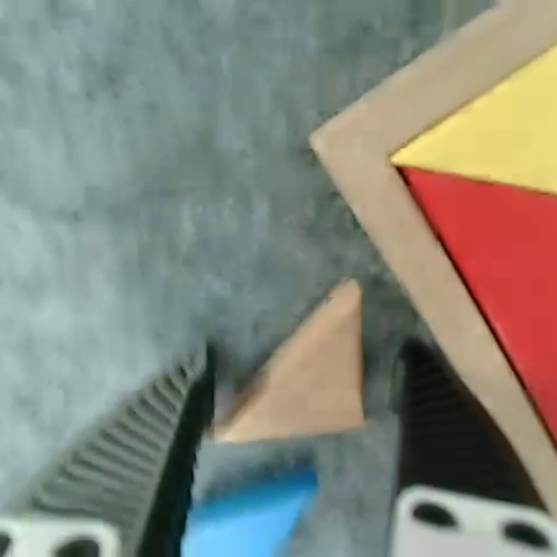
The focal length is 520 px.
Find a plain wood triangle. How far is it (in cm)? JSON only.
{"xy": [308, 391], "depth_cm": 11.5}
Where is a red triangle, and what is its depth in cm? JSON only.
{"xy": [550, 266], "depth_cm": 10.2}
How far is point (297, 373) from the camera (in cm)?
11.3
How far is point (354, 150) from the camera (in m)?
0.093
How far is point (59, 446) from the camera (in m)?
0.126
